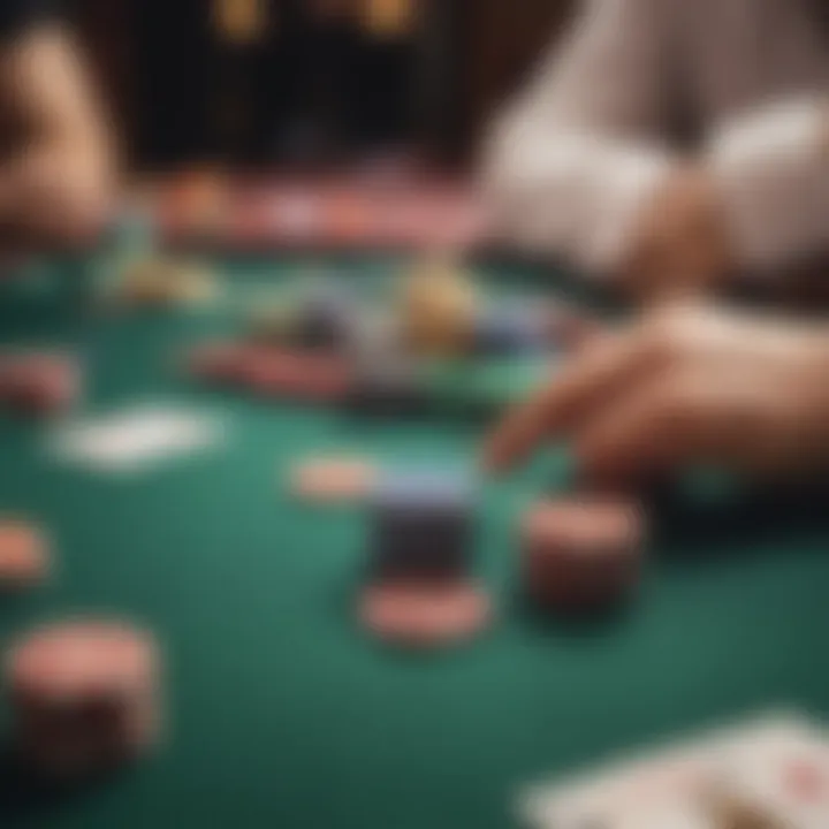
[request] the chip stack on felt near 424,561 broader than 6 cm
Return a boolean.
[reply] false
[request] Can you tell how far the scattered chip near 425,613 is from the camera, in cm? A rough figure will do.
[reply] I'd estimate 75 cm.
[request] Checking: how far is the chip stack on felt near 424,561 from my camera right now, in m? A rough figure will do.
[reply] 0.79 m from the camera.
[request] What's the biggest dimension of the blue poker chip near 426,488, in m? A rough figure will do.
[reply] close to 0.04 m
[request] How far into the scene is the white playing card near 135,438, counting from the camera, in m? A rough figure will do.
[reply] 0.93 m or so.
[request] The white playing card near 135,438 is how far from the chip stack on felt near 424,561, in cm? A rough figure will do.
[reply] Approximately 19 cm.
